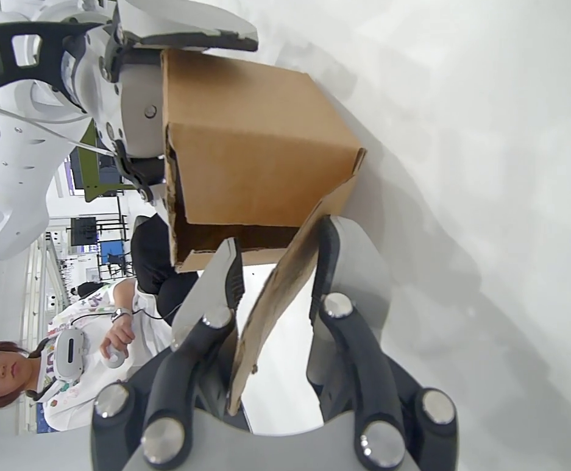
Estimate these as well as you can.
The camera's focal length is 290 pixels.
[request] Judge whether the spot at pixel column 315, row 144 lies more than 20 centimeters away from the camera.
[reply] no
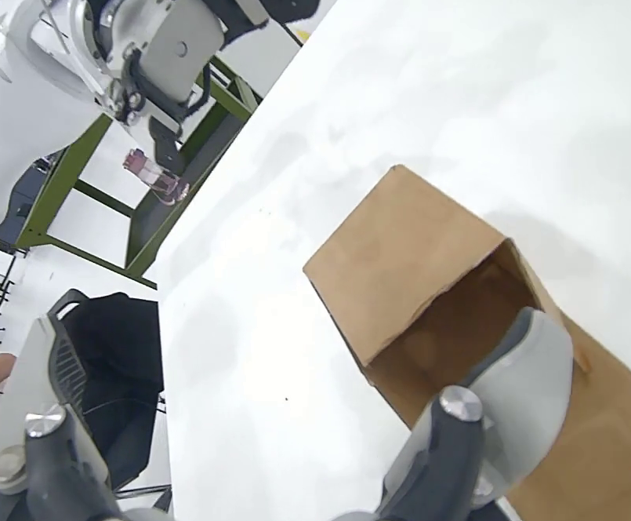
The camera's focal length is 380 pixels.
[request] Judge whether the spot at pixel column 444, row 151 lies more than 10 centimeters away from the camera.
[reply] yes
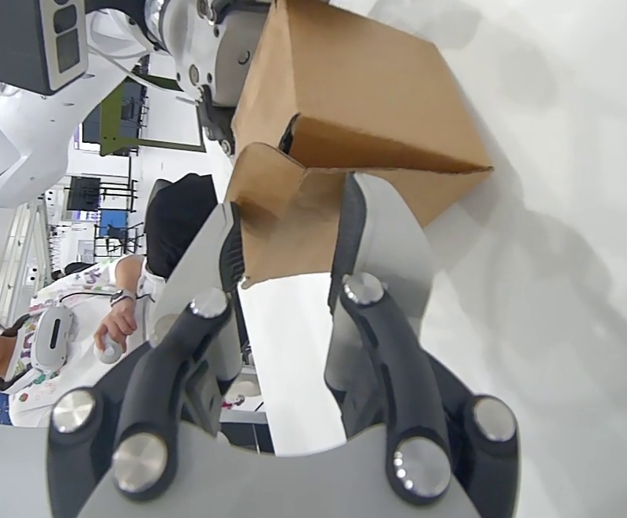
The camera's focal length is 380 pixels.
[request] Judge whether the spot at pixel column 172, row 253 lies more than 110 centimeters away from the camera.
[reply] no
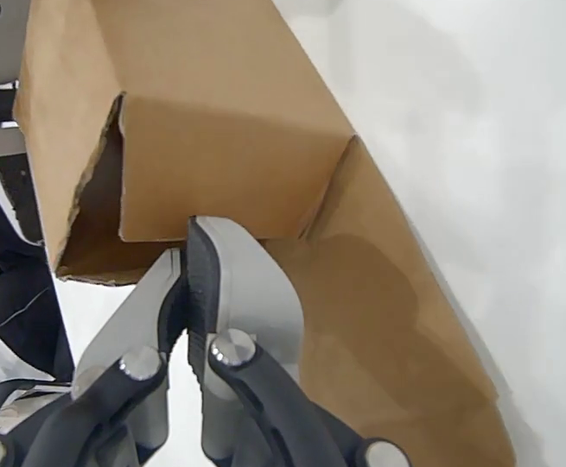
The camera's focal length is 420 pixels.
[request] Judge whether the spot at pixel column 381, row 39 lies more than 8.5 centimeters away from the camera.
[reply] yes
